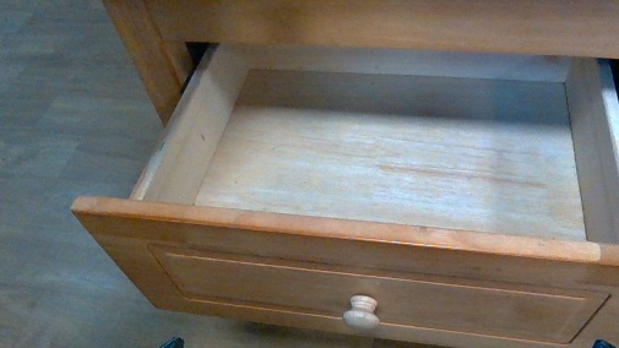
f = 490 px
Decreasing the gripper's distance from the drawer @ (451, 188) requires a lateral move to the right.
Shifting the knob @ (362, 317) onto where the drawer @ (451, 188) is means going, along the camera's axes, 8.3 cm right, 9.6 cm up and 9.9 cm forward.
